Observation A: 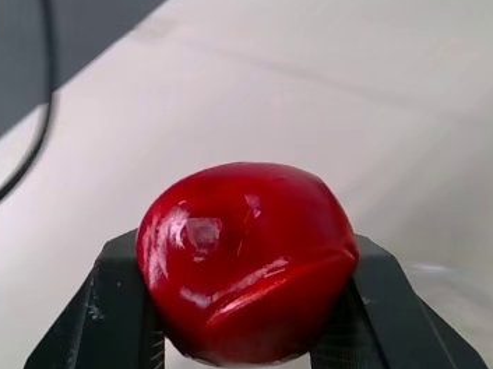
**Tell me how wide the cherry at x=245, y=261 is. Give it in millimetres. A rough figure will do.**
28 millimeters

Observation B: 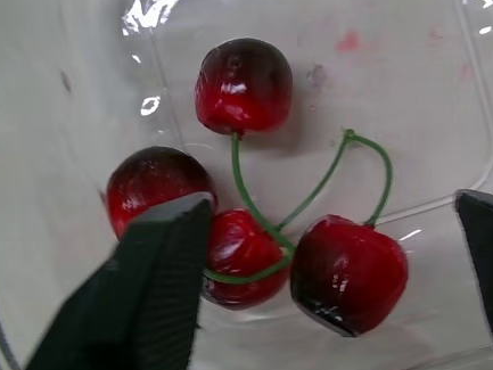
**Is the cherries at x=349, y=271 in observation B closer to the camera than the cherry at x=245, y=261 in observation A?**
nope

